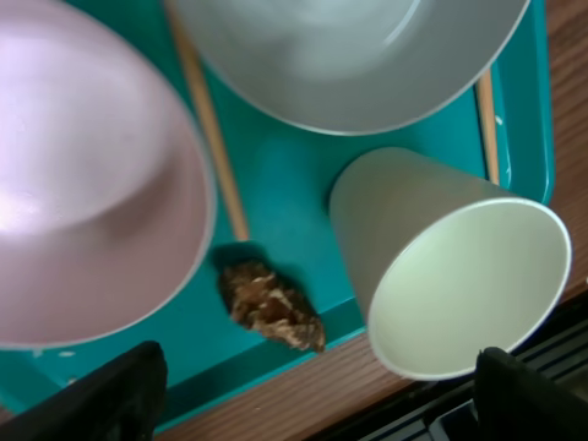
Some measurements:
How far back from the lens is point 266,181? 19.0 centimetres
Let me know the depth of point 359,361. 26.6 centimetres
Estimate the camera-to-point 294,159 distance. 18.7 centimetres
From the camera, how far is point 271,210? 19.7 centimetres
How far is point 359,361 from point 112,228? 17.7 centimetres
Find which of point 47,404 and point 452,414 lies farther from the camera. point 452,414
